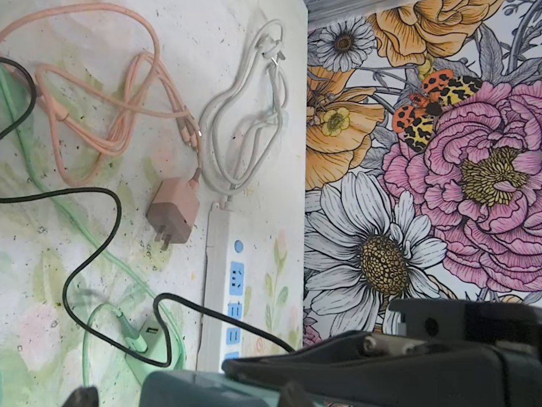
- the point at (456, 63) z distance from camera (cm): 80.5
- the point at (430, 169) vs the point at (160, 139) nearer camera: point at (160, 139)
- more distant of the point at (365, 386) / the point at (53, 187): point at (53, 187)
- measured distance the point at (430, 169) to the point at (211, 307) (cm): 54.1
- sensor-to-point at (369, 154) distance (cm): 83.6
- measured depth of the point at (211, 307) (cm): 41.2
